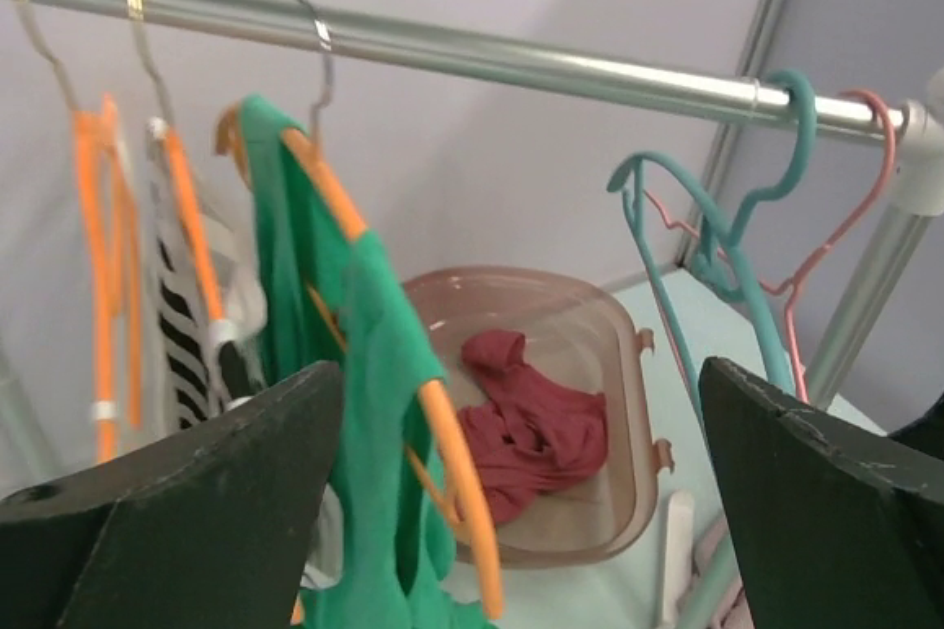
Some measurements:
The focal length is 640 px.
Q1. Measured only along the gripper's pointing direction, how far away from the fingertips is the green garment at [385, 626]? Reply in plain English.
A1. The green garment at [385, 626] is 1 centimetre ahead.

